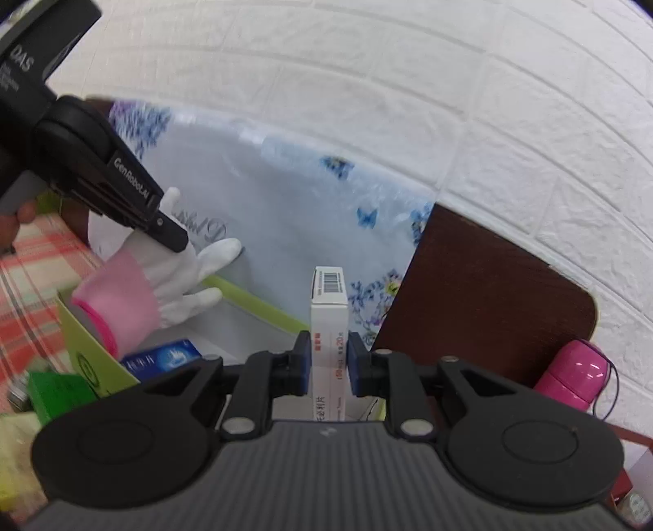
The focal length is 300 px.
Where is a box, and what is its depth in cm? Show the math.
Location: (329, 306)
Opposite edges: (312, 343), (346, 343)
Apparent span = 346 - 312 = 34 px
True span ≈ 1.4 cm
Depth = focal length × true span / apparent span = 300 × 1.4 / 34 = 12.4 cm
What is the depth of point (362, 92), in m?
0.259
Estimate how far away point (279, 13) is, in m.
0.258
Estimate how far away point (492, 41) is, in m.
0.204
